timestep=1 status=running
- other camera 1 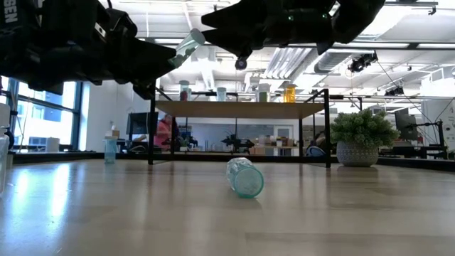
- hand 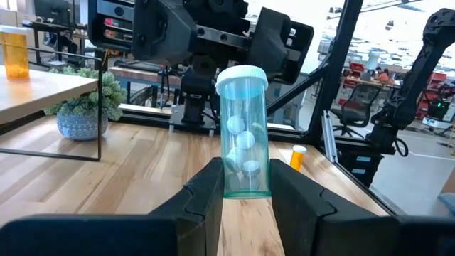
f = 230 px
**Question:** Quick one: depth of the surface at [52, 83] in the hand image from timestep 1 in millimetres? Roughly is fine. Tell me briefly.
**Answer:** Around 297 millimeters.

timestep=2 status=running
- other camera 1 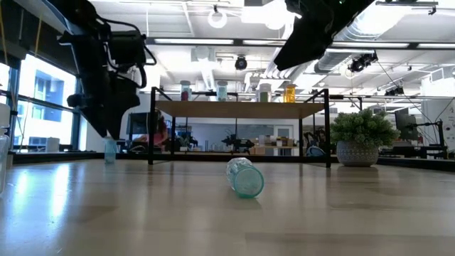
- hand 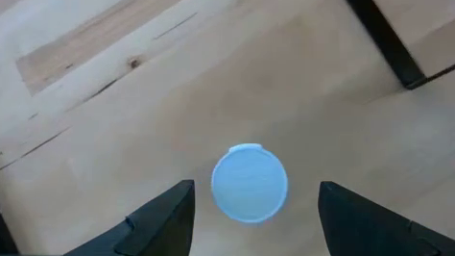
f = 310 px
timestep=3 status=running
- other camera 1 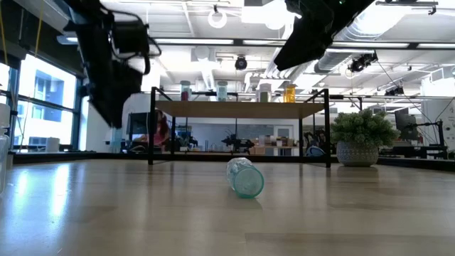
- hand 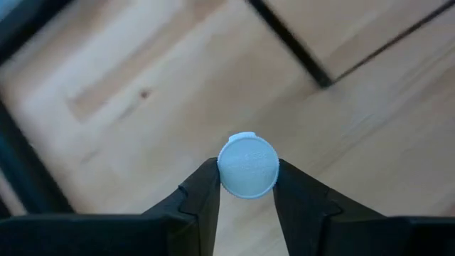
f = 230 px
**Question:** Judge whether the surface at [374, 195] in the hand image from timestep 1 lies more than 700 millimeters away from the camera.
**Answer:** Nope

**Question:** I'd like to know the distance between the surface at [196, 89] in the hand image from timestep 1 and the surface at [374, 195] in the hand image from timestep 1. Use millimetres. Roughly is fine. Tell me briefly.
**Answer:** Roughly 475 millimeters.

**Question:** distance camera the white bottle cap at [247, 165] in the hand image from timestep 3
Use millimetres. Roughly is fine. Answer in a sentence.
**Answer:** That's 95 millimeters.

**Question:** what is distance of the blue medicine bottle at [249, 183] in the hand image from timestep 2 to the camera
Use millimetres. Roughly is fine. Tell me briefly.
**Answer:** 109 millimeters or so.

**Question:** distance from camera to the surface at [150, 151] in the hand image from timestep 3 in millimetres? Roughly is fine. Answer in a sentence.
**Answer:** That's 189 millimeters.

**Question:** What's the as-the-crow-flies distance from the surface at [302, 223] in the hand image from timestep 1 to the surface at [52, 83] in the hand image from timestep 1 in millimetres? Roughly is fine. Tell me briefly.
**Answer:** Looks like 351 millimeters.

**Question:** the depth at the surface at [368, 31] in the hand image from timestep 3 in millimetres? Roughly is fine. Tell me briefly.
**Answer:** Approximately 173 millimeters.

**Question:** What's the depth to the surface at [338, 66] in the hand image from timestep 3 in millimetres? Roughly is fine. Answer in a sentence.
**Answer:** I'd say 174 millimeters.

